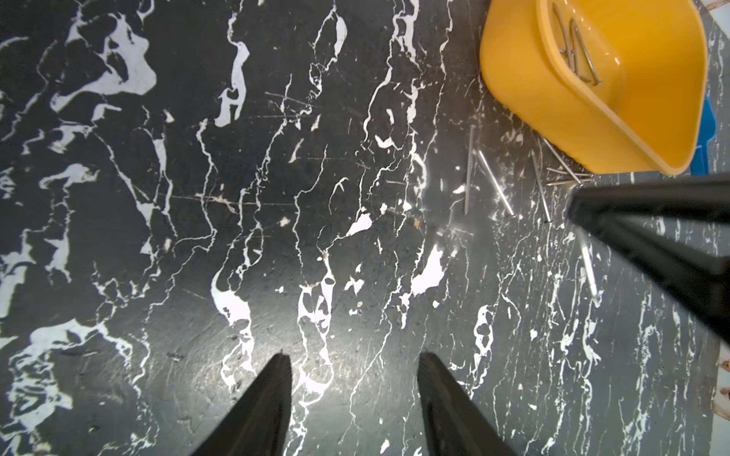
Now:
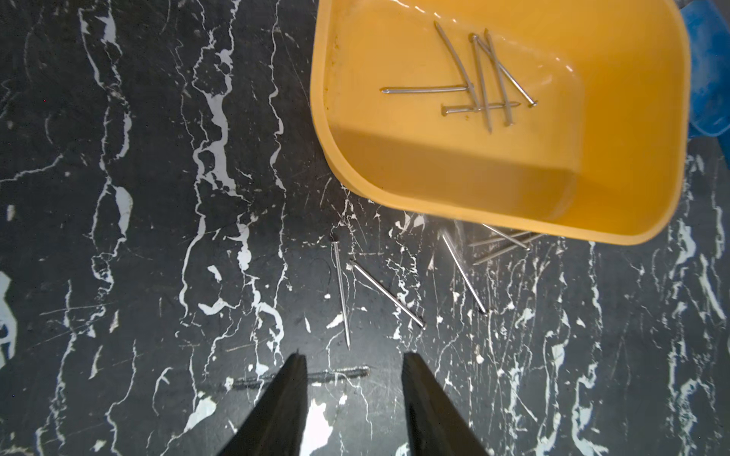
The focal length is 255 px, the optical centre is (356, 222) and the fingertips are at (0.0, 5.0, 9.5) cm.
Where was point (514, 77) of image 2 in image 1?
[590, 59]
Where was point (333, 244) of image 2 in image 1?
[468, 129]
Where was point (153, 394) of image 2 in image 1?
[331, 195]
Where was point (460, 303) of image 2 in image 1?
[534, 210]
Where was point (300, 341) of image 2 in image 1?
[434, 194]
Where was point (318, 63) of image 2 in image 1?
out of view
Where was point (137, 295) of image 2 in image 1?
[335, 109]
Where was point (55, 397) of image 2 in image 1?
[261, 167]
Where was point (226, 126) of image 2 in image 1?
[417, 7]
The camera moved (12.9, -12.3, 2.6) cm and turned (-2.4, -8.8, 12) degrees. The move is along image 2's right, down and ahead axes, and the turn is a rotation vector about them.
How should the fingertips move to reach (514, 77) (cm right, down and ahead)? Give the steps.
Match in image 1: (590, 59)
Lens distortion: small
Without the rotation = (590, 59) rotated by (2.4, 8.8, -12) degrees = (633, -46)
Parallax in y = -46 − 77 = -123 px
Pixels from centre = -46 − 222 = -268 px
Depth = (focal length × move down − pixels from centre × move ahead) ÷ parallax = (255 × (-12.3) − (-268) × 2.6) ÷ (-123) = (-3136.5 − (-696.8)) ÷ (-123) = -2439.7 ÷ (-123) = 19.8 cm
Right of the camera ≈ 12.3 cm
Down from the camera ≈ -10.6 cm
From the fingertips = (right, down, depth) − fingertips = (12.3, -10.6, 19.8) − (0.0, 5.0, 9.5) = (12.3, -15.6, 10.3) cm
Between the fingers? no
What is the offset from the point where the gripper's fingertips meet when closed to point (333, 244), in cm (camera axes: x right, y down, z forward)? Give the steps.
Match in image 1: (468, 129)
Lens distortion: small
Without the rotation = (468, 129) rotated by (2.4, 8.8, -12) degrees = (495, 81)
Parallax in y = 81 − 244 = -163 px
Pixels from centre = 81 − 222 = -141 px
Depth = (focal length × move down − pixels from centre × move ahead) ÷ parallax = (255 × (-12.3) − (-141) × 2.6) ÷ (-163) = (-3136.5 − (-366.6)) ÷ (-163) = -2769.9 ÷ (-163) = 17.0 cm
Right of the camera = (x − centre x) × depth ÷ focal length = (333 − 356) × 17.0 ÷ 255 = -1.5 cm
Down from the camera = (y − centre y) × depth ÷ focal length = (244 − 222) × 17.0 ÷ 255 = 1.5 cm
From the fingertips = (right, down, depth) − fingertips = (-1.5, 1.5, 17.0) − (0.0, 5.0, 9.5) = (-1.5, -3.5, 7.5) cm
Between the fingers? no
